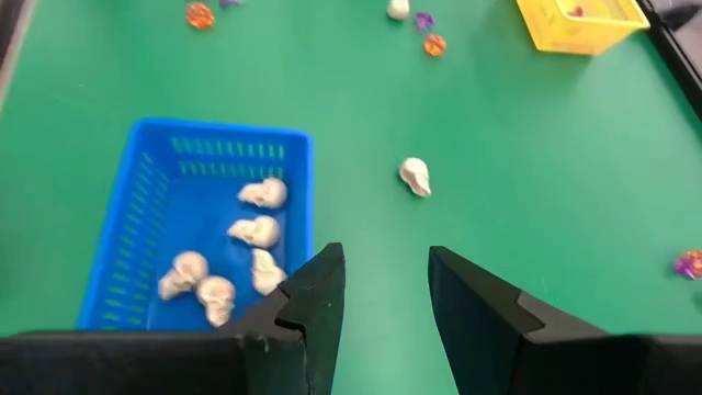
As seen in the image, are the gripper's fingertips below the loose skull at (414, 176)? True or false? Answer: true
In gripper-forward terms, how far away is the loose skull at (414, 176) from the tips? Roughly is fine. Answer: 19 centimetres
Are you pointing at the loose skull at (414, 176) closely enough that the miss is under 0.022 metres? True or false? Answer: false
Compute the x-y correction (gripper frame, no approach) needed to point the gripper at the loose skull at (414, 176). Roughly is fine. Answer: right: 4 centimetres and down: 3 centimetres
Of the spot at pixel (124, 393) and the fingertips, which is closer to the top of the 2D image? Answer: the fingertips
